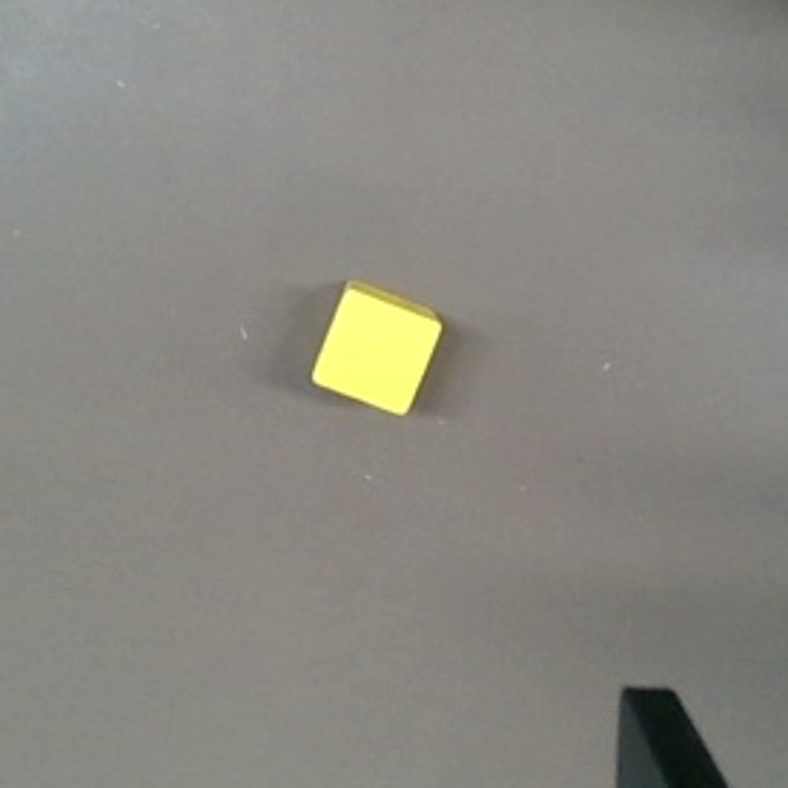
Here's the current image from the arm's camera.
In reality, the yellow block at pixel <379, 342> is 49 mm wide.
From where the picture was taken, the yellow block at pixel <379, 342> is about 540 mm away.
